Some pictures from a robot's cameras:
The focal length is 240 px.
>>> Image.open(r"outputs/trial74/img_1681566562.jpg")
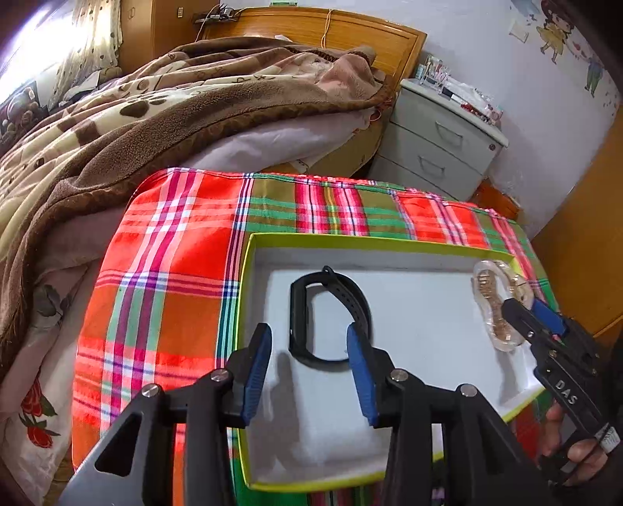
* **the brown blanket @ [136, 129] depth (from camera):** 23.6 centimetres.
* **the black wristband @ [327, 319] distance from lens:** 16.0 centimetres.
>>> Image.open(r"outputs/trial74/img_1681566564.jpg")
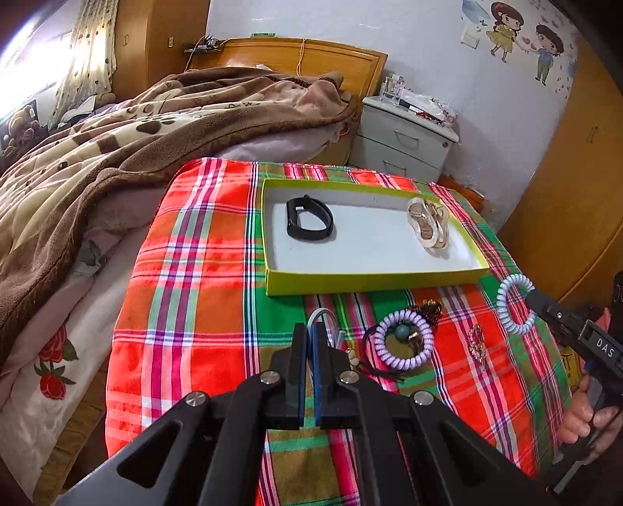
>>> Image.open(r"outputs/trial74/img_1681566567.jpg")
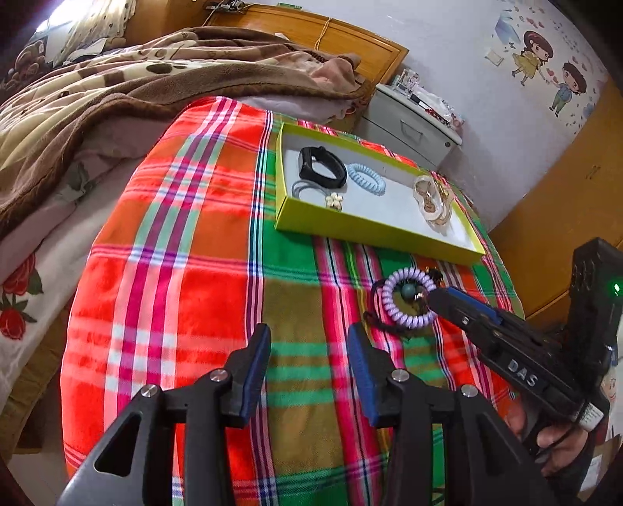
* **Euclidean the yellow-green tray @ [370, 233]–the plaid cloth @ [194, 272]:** 14.4 centimetres.
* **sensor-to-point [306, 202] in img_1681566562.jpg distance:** 22.0 centimetres.
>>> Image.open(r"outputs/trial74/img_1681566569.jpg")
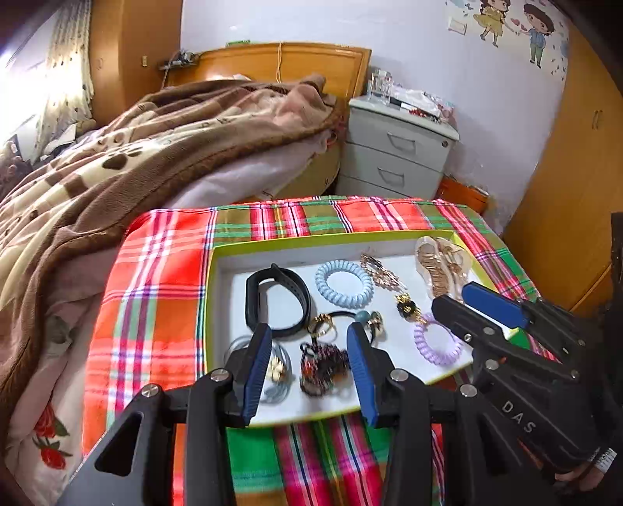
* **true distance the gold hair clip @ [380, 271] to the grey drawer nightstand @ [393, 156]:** 69.5 centimetres.
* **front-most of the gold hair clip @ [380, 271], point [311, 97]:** The gold hair clip @ [380, 271].
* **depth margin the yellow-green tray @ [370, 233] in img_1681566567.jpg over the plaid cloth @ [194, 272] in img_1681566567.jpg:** 6.0 centimetres.
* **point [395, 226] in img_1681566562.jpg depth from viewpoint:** 21.8 centimetres.
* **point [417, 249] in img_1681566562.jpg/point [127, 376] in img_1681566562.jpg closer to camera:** Point [127, 376] in img_1681566562.jpg.
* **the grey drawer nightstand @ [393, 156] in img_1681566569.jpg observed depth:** 75.6 centimetres.
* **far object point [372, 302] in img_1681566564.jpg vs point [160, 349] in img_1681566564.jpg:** Point [372, 302] in img_1681566564.jpg.
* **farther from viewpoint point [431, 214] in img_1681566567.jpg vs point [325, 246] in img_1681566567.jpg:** Point [431, 214] in img_1681566567.jpg.
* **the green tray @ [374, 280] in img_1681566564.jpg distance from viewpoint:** 21.3 centimetres.
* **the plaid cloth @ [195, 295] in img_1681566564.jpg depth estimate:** 19.5 centimetres.
